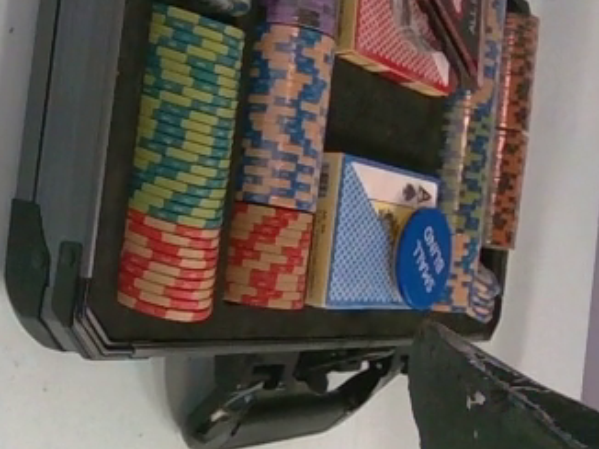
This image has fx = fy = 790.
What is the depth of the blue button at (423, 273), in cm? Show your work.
Actual size ≈ 4.8 cm
Endpoints: (423, 208), (423, 310)
Size in the image = 310 - 208 = 102 px
Depth = focal length * actual size / size in the image = 790 * 4.8 / 102 = 37.2 cm
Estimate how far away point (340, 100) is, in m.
0.339
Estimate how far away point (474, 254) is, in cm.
41.4
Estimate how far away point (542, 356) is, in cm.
71.1
